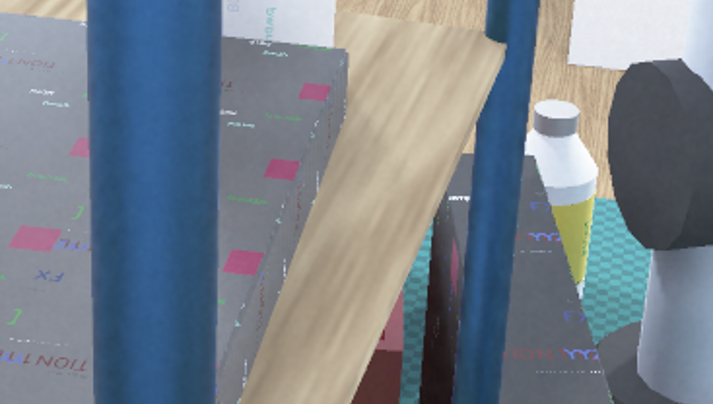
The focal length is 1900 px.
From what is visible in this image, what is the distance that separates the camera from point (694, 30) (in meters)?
1.049

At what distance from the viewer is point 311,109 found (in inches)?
21.68

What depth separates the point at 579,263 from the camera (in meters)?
1.287

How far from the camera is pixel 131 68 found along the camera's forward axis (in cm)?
25.9
